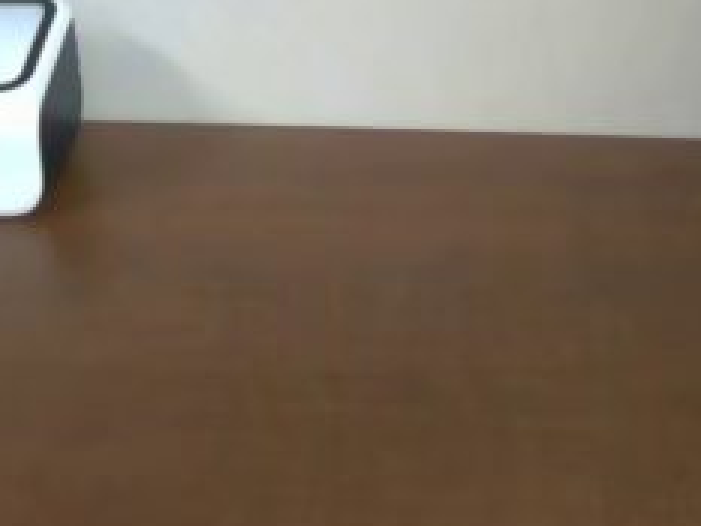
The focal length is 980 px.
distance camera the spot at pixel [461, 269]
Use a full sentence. The distance from the camera to the spot at pixel [461, 269] is 47.6 cm.
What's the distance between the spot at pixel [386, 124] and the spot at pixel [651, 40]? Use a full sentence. The segment joining the spot at pixel [386, 124] and the spot at pixel [651, 40] has a length of 17.0 cm.
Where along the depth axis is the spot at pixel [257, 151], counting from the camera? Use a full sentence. The distance between the lens and the spot at pixel [257, 151] is 59.7 cm.
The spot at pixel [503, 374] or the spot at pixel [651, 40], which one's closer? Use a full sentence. Comparing the spot at pixel [651, 40] with the spot at pixel [503, 374], the nearer to the camera is the spot at pixel [503, 374].
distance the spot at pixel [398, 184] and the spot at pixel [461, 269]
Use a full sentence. The real-world distance between the spot at pixel [398, 184] and the spot at pixel [461, 269] is approximately 9.6 cm.
